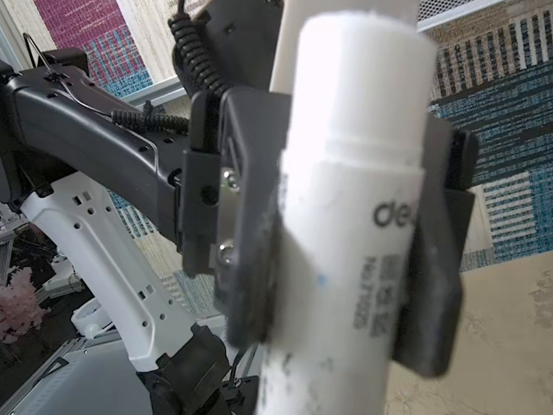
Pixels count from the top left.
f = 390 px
(1) Please tell me whether point (142, 86) or point (524, 53) is farther from the camera. Use a full sentence.
Solution: Measured from the camera, the farther of point (142, 86) and point (524, 53) is point (142, 86).
(2) I'd like the distance from the camera to point (523, 398). In centimeters, please. No need to be exact. Use a full sentence.
Solution: In this image, the depth of point (523, 398) is roughly 37 cm.
(3) What depth would a depth sensor at the camera report for point (431, 325)? In centimeters, please. No need to be exact. Use a full sentence.
Solution: In this image, the depth of point (431, 325) is roughly 6 cm.
(4) Which of point (126, 34) or point (297, 307) is the shorter distance from the camera? Use a full sentence.
Solution: Measured from the camera, the closer of point (126, 34) and point (297, 307) is point (297, 307).
(5) Please tell me the depth of point (308, 293) as seen from the camera. In centimeters, please. No need to be exact. Use a full sentence.
Solution: Measured from the camera, point (308, 293) is 6 cm away.
(6) I'm wondering how far point (524, 53) is from point (126, 34). In centimeters, please. No need to be exact. Use a full sentence.
Solution: The estimated distance from point (524, 53) to point (126, 34) is 60 cm.
